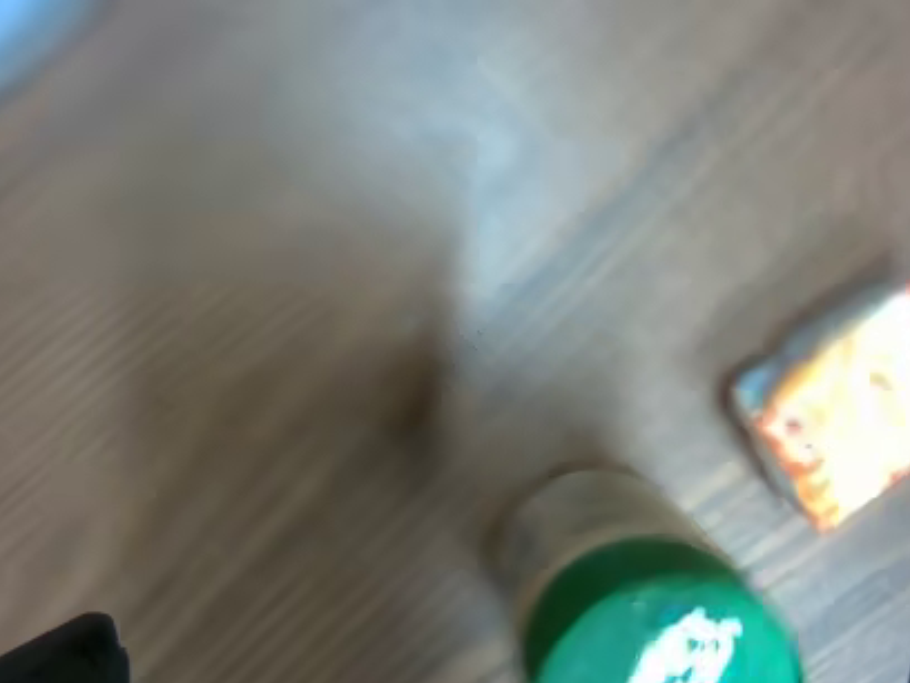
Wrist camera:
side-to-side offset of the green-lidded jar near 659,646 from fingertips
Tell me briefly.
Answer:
Looks like 41 millimetres right.
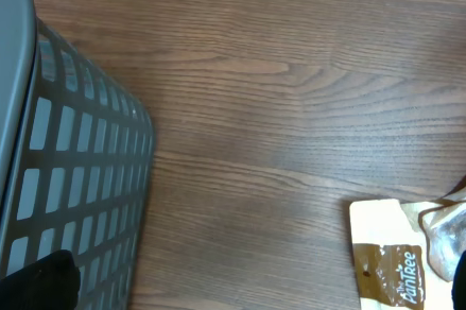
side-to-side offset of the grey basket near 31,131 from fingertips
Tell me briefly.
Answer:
Looks like 103 millimetres left.
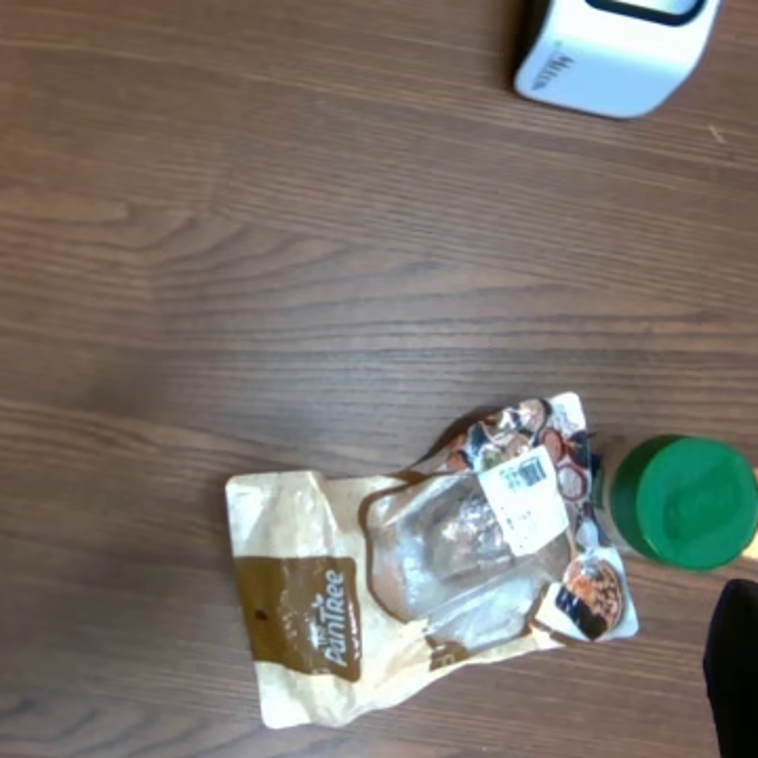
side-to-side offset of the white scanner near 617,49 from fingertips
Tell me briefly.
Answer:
Looks like 175 millimetres right.
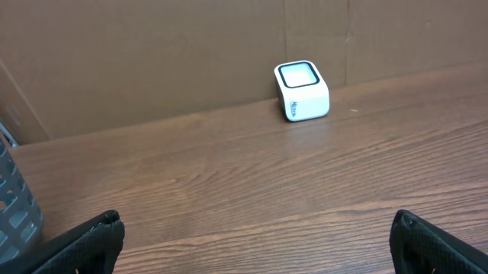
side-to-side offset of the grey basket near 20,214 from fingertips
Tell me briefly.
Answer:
Looks like 239 millimetres left.
